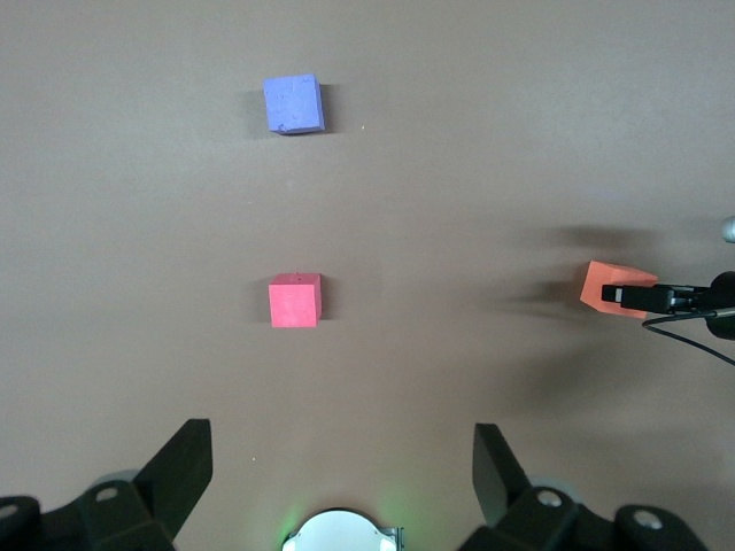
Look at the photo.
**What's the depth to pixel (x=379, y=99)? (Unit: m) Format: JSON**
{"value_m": 0.576}

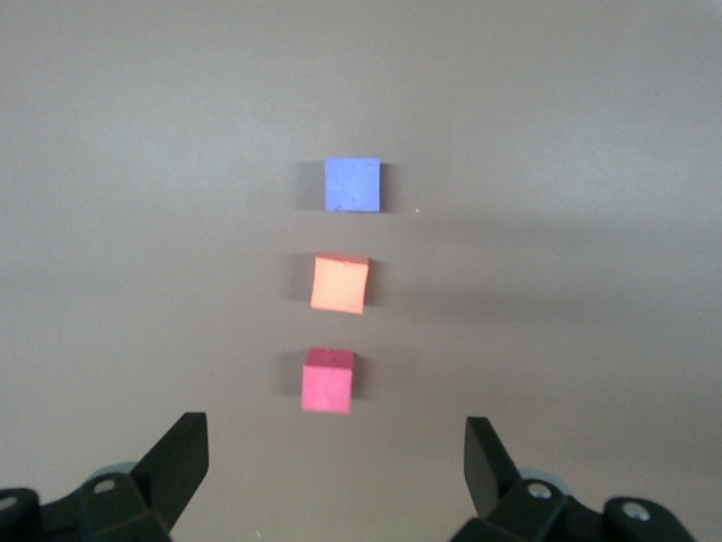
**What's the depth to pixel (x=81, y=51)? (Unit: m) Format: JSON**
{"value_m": 0.520}

